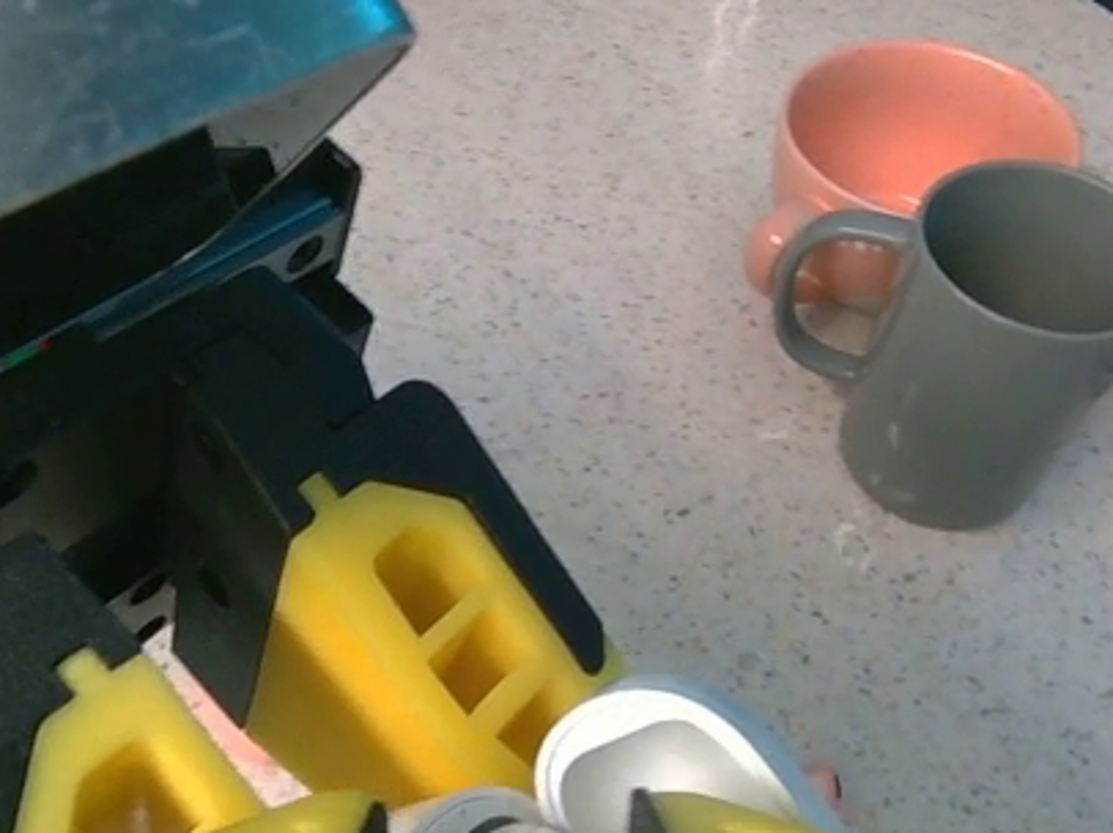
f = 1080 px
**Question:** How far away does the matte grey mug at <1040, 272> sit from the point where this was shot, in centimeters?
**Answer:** Around 36.9 centimeters.

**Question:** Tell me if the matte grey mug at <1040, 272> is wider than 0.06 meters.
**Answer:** Yes.

